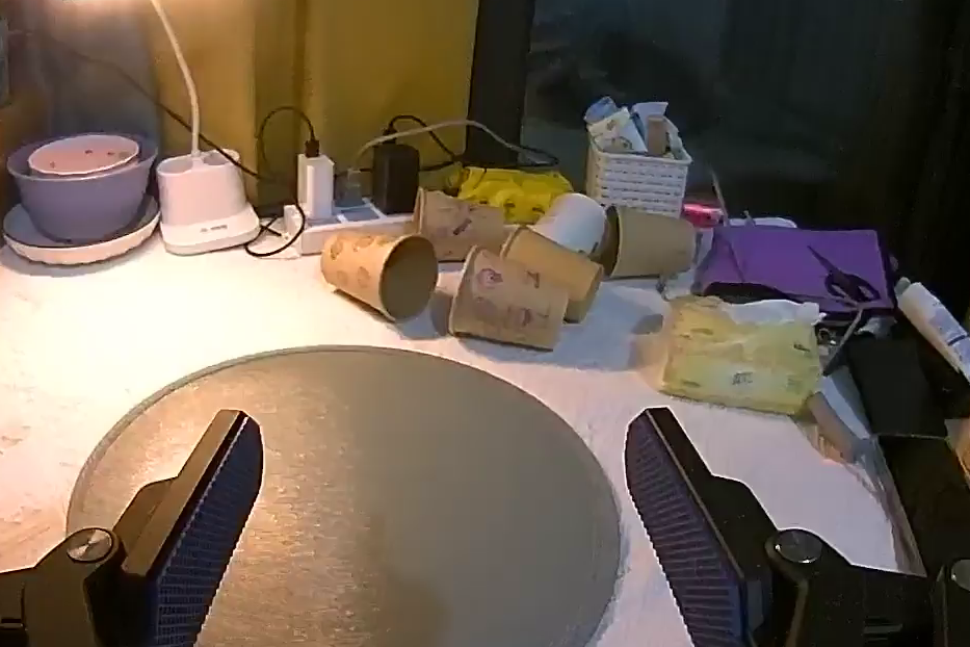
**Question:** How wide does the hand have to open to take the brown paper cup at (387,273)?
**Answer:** 61 millimetres.

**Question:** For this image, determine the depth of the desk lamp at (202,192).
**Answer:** 620 millimetres.

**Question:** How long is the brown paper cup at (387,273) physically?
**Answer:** 96 millimetres.

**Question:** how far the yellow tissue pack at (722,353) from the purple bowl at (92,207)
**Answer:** 564 millimetres.

